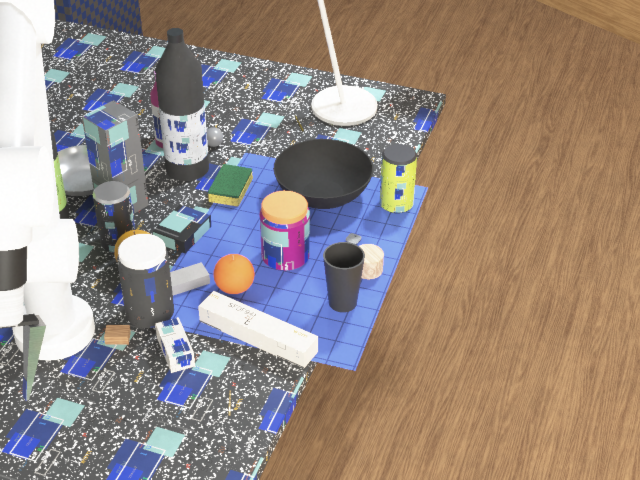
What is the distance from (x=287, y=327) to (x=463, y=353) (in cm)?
109.8

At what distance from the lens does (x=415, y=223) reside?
10.565 feet

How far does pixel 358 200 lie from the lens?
2.137 m

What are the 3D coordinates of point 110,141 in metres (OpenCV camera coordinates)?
(-0.377, -0.177, 1.966)

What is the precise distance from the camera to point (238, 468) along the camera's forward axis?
163.7cm

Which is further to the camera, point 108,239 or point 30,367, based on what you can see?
point 108,239

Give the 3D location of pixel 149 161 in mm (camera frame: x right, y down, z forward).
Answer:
(-348, -160, 2233)

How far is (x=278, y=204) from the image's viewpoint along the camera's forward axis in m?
1.927

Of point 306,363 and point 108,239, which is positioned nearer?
point 306,363

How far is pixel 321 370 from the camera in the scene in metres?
2.767

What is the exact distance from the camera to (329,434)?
8.558 feet

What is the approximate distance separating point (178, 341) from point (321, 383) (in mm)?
990

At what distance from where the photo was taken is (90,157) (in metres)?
2.032

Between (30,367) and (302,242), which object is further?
(302,242)

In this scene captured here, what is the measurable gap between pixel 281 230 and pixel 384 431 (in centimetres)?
87.9

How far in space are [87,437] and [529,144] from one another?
220.7 centimetres

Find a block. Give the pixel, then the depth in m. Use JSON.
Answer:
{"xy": [117, 334], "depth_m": 1.827}

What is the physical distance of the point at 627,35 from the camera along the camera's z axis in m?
4.047
